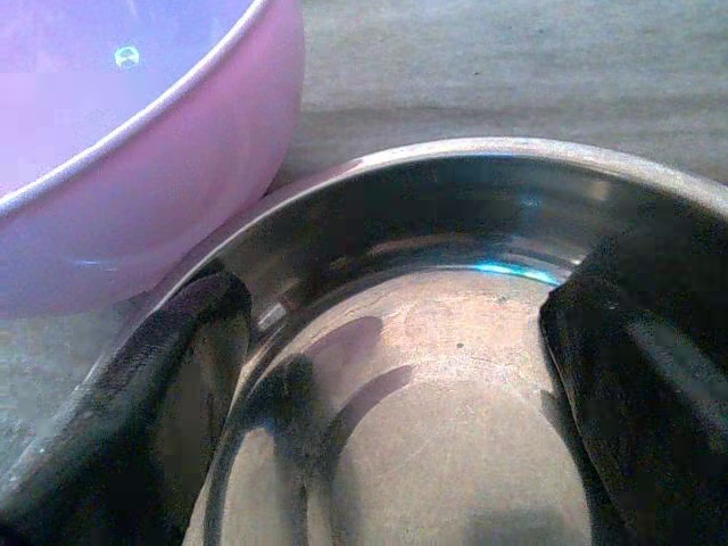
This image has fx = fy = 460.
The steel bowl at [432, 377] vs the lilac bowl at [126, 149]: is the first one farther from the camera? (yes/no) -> yes
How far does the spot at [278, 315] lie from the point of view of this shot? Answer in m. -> Approximately 0.109 m.
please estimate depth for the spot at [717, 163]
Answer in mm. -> Around 110 mm.
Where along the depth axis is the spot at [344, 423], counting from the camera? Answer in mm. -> Approximately 99 mm.
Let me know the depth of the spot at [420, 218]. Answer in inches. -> 4.2 in or so.
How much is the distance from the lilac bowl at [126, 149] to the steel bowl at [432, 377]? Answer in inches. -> Close to 2.9 in.
